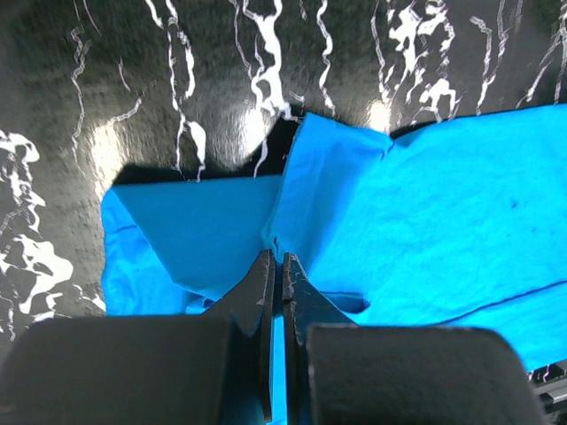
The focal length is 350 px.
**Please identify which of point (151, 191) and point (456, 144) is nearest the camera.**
Point (151, 191).

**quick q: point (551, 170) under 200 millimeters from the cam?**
No.

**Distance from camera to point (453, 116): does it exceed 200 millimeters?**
Yes.

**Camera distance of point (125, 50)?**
Around 196 millimeters.

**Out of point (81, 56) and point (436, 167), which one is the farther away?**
Point (436, 167).

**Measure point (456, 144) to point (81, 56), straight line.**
Around 269 millimeters.

